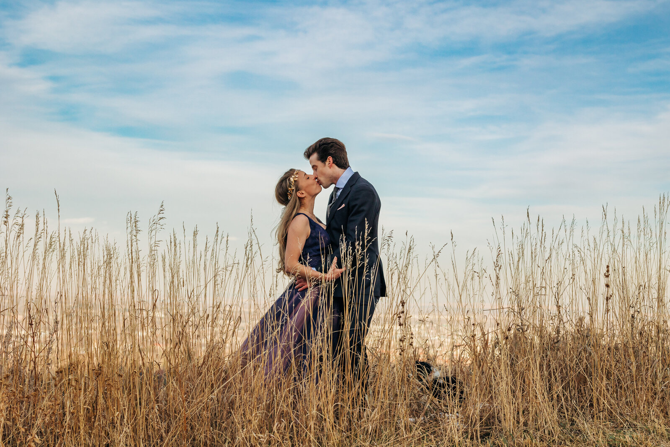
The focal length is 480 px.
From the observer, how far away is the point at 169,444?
2438 millimetres

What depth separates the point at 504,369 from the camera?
2.90m

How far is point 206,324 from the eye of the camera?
9.19 feet

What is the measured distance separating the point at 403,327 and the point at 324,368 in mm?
595

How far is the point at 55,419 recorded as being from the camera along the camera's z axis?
8.29 ft

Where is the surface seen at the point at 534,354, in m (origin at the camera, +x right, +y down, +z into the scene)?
(1.31, 0.86, 3.15)

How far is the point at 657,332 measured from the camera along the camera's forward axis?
3611mm

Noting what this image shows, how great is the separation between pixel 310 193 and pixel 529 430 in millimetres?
1937

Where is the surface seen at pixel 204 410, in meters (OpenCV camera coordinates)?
(-0.69, 0.99, 2.53)

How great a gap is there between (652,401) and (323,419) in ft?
7.60

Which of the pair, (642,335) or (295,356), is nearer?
(295,356)

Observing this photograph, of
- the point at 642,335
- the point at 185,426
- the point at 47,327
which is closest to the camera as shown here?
the point at 185,426

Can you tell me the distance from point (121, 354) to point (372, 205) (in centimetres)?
164

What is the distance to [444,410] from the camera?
285 centimetres

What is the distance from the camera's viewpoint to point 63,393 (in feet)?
8.69

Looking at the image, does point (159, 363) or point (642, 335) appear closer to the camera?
point (159, 363)

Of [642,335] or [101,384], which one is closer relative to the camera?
[101,384]

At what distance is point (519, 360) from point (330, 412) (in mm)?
1392

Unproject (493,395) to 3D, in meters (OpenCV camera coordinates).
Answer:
(0.98, 1.06, 2.95)

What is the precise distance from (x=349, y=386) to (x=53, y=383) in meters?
1.65

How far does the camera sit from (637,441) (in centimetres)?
274

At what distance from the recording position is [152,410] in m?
2.53

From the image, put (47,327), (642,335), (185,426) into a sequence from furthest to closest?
(642,335) > (47,327) > (185,426)
